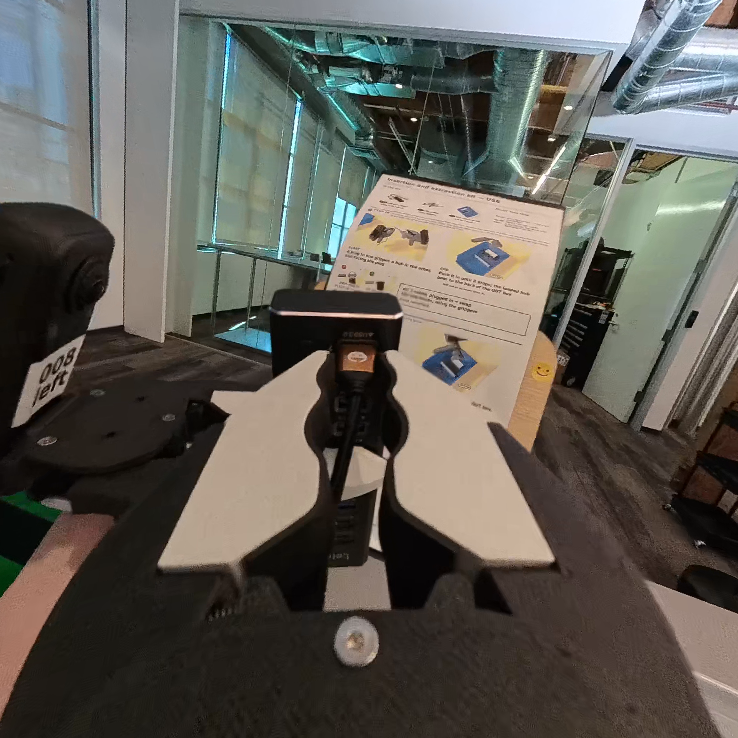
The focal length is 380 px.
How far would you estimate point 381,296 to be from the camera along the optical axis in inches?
6.05

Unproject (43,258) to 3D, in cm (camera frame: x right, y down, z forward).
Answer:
(-10.2, -3.4, 11.8)

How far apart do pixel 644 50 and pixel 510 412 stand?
3119 millimetres

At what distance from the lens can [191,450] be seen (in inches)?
3.36

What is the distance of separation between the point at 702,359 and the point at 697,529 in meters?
2.699

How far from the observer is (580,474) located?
2.539m

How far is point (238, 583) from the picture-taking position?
0.201ft

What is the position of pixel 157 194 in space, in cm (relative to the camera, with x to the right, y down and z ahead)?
(-163.9, -134.8, 293.6)

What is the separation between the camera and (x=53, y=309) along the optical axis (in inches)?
5.00

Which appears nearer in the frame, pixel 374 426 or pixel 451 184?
pixel 374 426

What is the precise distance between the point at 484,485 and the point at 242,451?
0.053 metres

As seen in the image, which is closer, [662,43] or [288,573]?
[288,573]

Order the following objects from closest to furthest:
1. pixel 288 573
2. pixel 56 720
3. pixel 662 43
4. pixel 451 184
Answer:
pixel 56 720 → pixel 288 573 → pixel 451 184 → pixel 662 43

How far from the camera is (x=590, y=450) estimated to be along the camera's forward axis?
298.6cm

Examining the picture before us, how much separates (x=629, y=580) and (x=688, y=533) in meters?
2.838

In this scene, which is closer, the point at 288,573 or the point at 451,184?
the point at 288,573

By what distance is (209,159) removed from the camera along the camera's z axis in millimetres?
3855

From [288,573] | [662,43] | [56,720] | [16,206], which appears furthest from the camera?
[662,43]

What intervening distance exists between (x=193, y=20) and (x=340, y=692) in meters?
3.988

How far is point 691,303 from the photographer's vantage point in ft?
11.249

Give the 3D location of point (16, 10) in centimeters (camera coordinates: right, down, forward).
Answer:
(-201.8, -204.5, 217.6)

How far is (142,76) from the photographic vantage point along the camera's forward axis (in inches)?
108.34

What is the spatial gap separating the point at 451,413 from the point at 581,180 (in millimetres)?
4885
